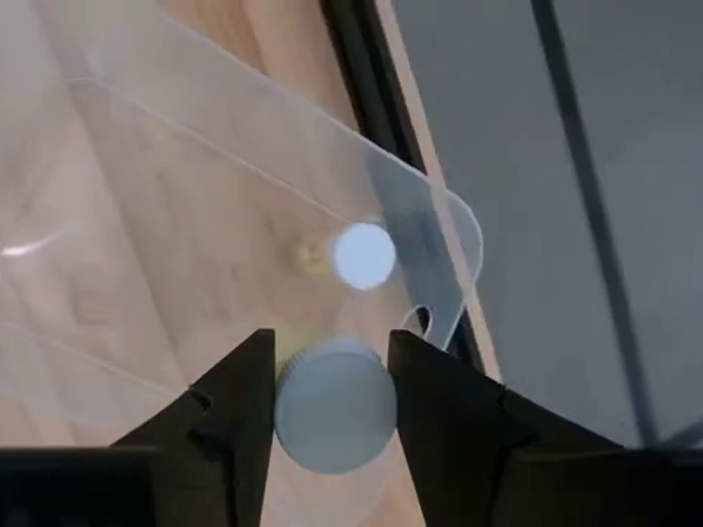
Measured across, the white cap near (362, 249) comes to 2.8 cm.
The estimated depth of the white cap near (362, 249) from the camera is 19.3 cm.
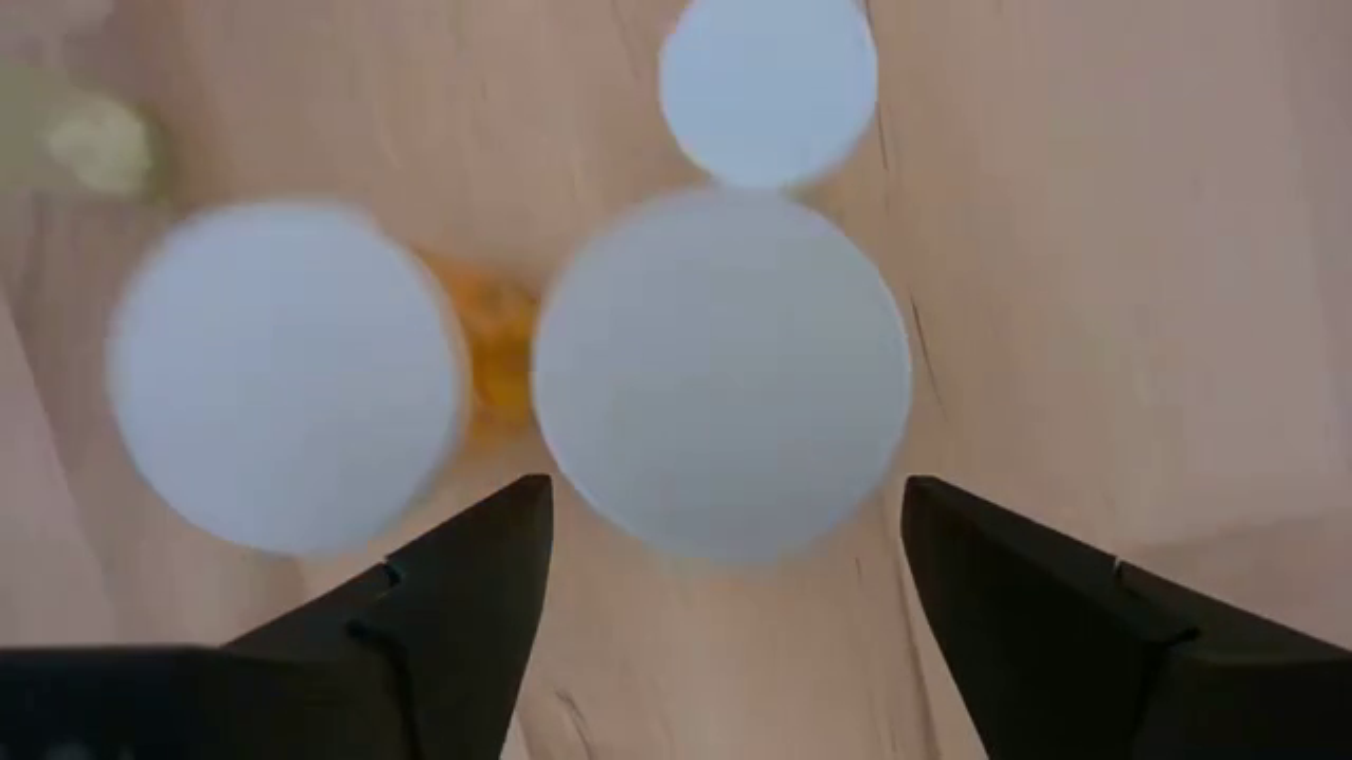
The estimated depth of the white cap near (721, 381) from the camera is 8.2 cm.
